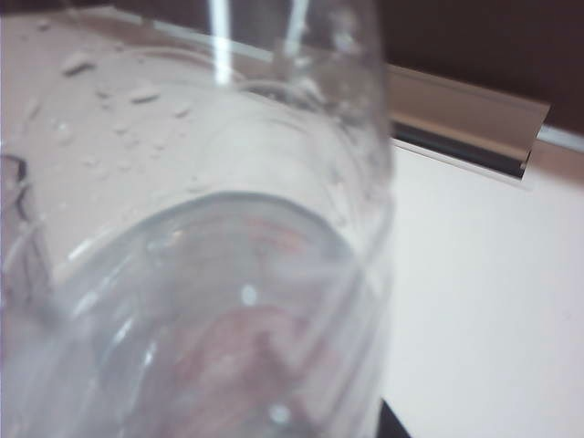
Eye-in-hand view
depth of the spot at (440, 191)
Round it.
39 centimeters.
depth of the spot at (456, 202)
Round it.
38 centimeters.
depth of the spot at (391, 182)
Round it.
40 centimeters.
